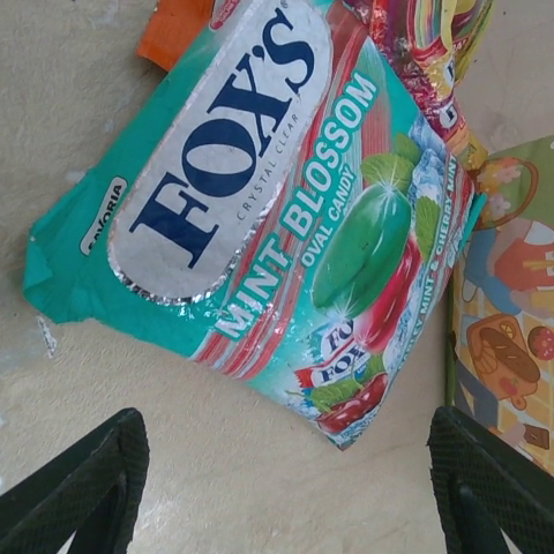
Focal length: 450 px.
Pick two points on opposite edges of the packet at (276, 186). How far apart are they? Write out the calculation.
Physical size: about 12.2 cm
Edges: (186, 357), (361, 25)
Size in the image = sqrt((361 - 186)^2 + (357 - 25)^2) = 375 px
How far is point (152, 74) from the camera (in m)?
0.15
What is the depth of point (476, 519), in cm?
8.1
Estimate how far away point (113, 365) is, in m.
0.14
